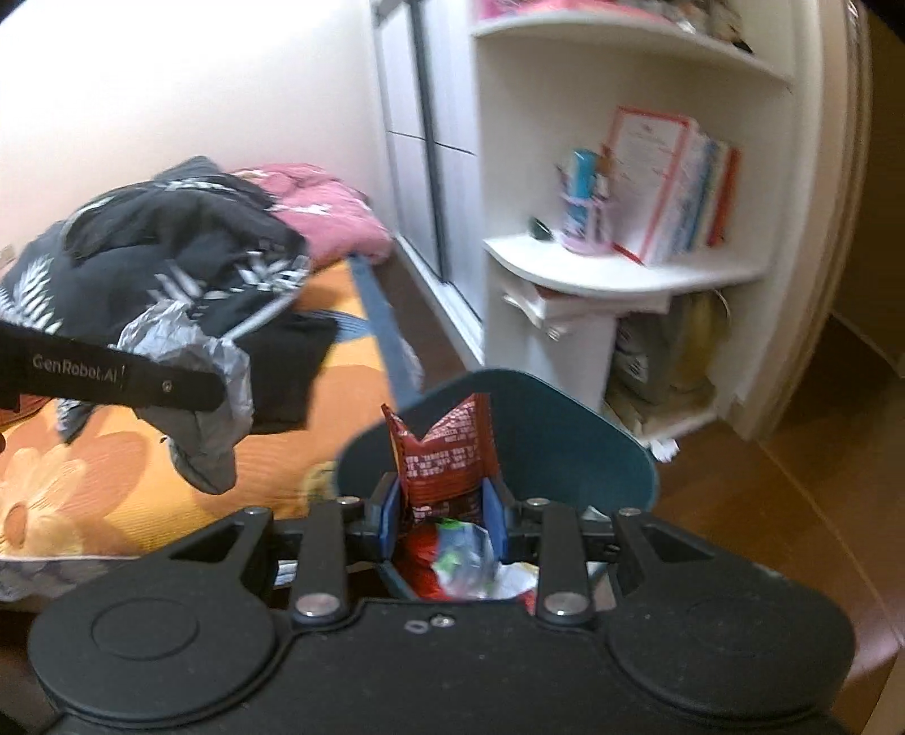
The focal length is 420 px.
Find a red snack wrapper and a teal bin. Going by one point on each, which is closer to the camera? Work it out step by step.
Red snack wrapper: at (441, 468), depth ≈ 14.3 cm
Teal bin: at (557, 450), depth ≈ 43.4 cm
Comparison: 14.3 < 43.4
Closer to the camera: red snack wrapper
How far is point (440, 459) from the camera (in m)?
0.143
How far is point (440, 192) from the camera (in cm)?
114.4
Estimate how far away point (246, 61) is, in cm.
112.5
